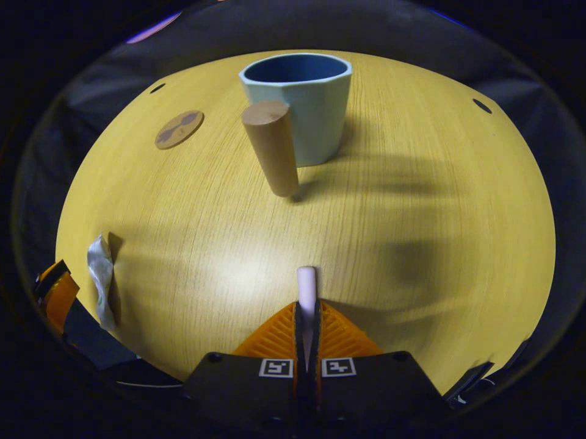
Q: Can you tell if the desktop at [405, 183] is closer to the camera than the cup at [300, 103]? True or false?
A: False.
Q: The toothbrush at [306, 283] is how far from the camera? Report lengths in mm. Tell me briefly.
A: Measured from the camera, the toothbrush at [306, 283] is 136 millimetres away.
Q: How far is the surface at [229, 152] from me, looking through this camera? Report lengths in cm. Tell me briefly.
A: From the lens, the surface at [229, 152] is about 19.1 centimetres away.
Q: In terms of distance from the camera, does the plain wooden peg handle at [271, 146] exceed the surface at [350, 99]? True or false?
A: False.
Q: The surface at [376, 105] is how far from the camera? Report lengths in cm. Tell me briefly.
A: The surface at [376, 105] sits 19.4 centimetres from the camera.
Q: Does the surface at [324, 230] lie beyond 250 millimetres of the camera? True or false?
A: False.
